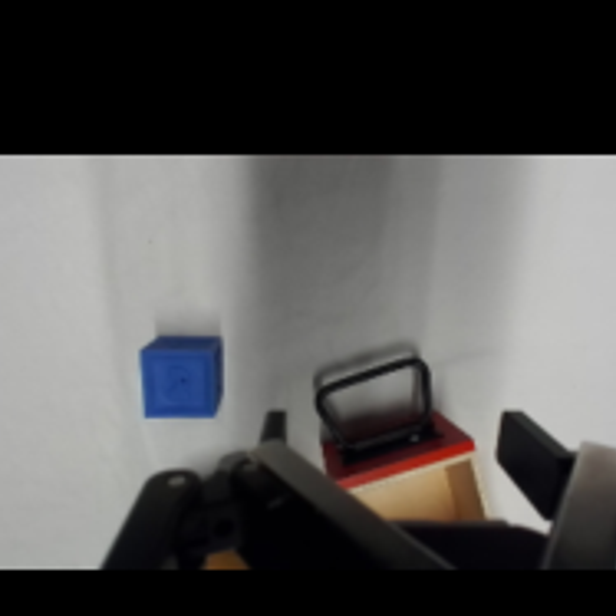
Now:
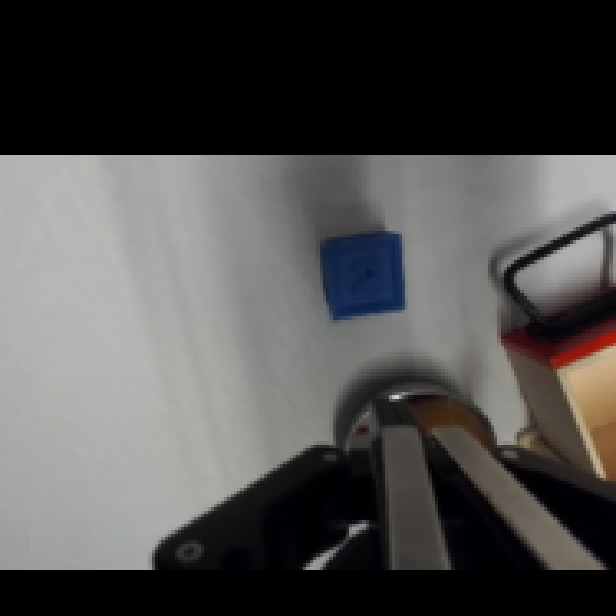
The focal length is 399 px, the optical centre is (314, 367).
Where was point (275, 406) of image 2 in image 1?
[100, 482]
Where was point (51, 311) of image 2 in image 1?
out of view
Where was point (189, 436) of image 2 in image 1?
[5, 501]
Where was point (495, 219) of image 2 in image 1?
[321, 342]
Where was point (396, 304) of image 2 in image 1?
[207, 412]
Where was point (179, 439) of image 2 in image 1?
out of view
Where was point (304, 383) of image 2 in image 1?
[132, 463]
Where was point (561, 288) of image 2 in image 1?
[377, 409]
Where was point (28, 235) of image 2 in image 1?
out of view
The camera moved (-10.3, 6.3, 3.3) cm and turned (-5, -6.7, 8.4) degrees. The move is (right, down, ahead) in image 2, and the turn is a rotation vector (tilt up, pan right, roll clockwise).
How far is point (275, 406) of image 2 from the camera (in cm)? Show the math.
Match in image 1: (100, 482)
Lens distortion: small
With the camera's turn undone = (100, 482) rotated by (5, 6.7, -8.4) degrees = (176, 465)
Shift in x = 176 − 275 = -99 px
Pixels from centre = 176 − 314 = -138 px
Depth = (focal length × move right − pixels from centre × move ahead) / shift = (399 × (-10.3) − (-138) × 3.3) / (-99) = (-4109.7 − (-455.4)) / (-99) = -3654.3 / (-99) = 36.9 cm
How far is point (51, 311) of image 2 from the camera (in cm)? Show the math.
Match in image 1: out of view, so can't triangulate
Depth by eye ≈ 33.9 cm
